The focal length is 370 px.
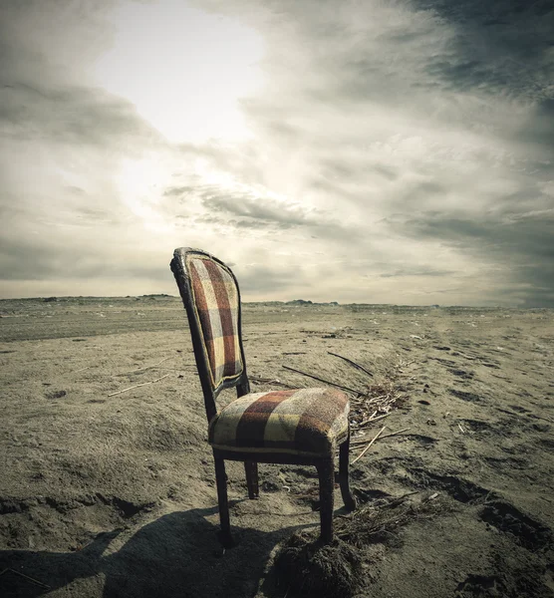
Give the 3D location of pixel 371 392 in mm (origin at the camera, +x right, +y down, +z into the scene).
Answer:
(1187, 1175, 4637)

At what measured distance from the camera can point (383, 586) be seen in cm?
165

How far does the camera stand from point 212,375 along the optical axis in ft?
6.63

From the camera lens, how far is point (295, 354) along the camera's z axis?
5590 mm

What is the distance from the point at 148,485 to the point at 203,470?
18.4 inches

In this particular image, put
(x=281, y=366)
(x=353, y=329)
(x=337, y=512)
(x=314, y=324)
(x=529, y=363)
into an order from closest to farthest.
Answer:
(x=337, y=512)
(x=281, y=366)
(x=529, y=363)
(x=353, y=329)
(x=314, y=324)

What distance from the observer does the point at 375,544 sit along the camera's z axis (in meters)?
1.91

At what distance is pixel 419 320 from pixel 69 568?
16.2 metres

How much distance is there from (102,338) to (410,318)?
13.9 m

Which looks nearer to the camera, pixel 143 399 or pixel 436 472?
pixel 436 472

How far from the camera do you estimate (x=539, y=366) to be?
637 cm

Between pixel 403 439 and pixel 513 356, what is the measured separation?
5297mm

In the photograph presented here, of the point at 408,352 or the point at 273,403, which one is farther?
the point at 408,352

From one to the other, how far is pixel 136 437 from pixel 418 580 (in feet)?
6.96

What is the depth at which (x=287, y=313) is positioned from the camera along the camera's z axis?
2116 cm

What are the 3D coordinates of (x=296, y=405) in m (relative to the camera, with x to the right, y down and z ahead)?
(0.10, 0.53, 1.85)

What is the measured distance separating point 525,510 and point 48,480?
2.81 meters

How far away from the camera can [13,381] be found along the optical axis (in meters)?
4.06

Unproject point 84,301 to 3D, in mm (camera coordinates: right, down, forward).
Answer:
(-14885, 192, 28391)

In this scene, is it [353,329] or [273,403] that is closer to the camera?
[273,403]

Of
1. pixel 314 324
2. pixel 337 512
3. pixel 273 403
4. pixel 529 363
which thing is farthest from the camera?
pixel 314 324

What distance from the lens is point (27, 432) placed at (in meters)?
2.72

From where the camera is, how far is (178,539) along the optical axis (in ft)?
6.45
